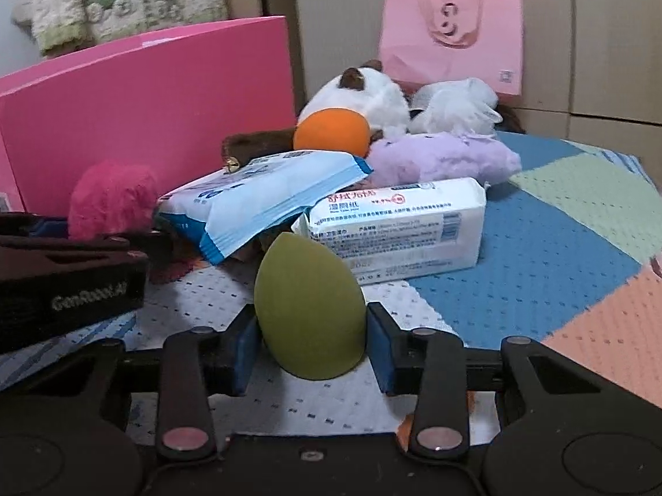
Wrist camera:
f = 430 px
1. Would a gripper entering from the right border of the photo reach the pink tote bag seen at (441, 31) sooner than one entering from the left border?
Yes
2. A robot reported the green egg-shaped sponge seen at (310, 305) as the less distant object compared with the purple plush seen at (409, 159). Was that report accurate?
Yes
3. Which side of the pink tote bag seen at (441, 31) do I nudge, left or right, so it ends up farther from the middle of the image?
Left
